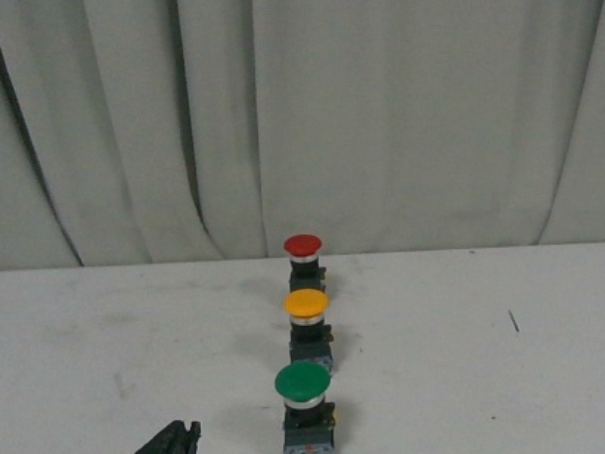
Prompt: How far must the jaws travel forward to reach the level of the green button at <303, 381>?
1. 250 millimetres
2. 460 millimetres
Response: 1. 250 millimetres

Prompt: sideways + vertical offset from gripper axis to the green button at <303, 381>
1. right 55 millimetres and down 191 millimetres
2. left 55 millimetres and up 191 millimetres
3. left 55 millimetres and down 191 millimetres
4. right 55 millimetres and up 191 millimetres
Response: 3. left 55 millimetres and down 191 millimetres

